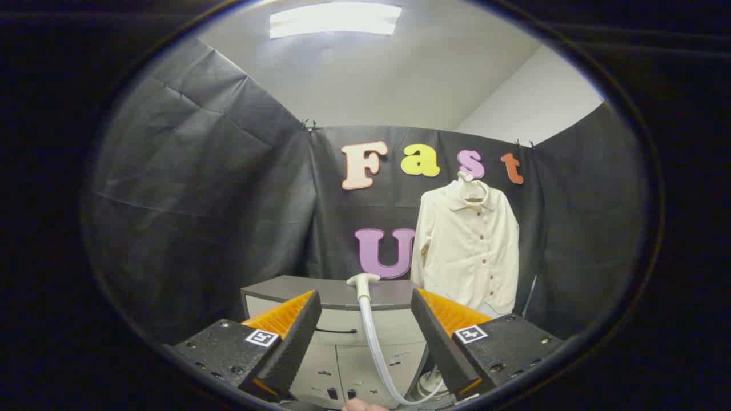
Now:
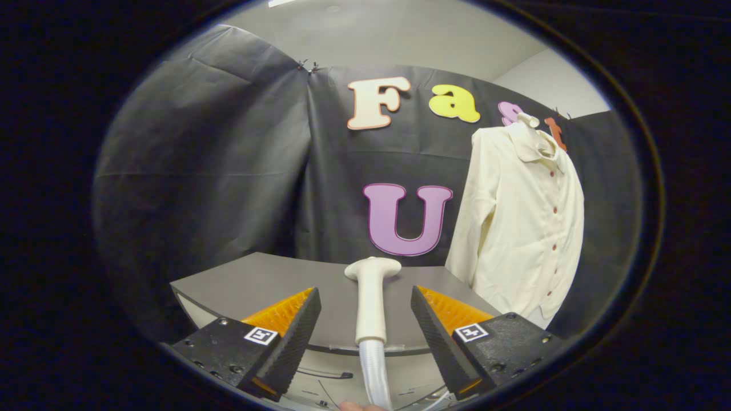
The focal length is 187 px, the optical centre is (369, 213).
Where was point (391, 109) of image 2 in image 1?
[373, 172]
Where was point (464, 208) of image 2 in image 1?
[415, 243]
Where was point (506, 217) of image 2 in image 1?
[439, 246]
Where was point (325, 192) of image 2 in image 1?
[327, 234]
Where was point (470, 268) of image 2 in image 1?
[420, 277]
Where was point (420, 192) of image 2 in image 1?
[394, 233]
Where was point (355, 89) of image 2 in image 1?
[346, 153]
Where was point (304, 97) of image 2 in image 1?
[308, 158]
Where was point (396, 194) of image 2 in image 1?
[377, 236]
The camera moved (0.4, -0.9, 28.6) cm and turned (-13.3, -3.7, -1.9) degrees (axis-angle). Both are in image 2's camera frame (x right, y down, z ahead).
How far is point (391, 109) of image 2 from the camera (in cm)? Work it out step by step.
Match in image 1: (373, 172)
Lens distortion: too large to triangulate
Estimated depth ≈ 63.6 cm
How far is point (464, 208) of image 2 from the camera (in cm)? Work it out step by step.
Match in image 1: (415, 243)
Lens distortion: too large to triangulate
Estimated depth ≈ 36.3 cm
